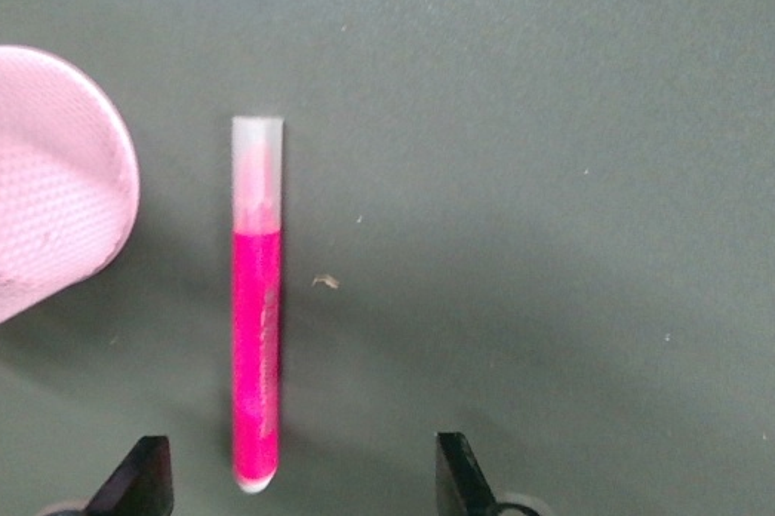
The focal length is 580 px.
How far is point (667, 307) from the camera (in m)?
0.176
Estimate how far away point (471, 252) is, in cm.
18.0
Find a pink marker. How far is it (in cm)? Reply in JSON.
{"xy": [255, 135], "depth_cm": 17.6}
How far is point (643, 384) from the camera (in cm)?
18.5
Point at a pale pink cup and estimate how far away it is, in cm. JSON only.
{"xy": [2, 172], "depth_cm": 13.9}
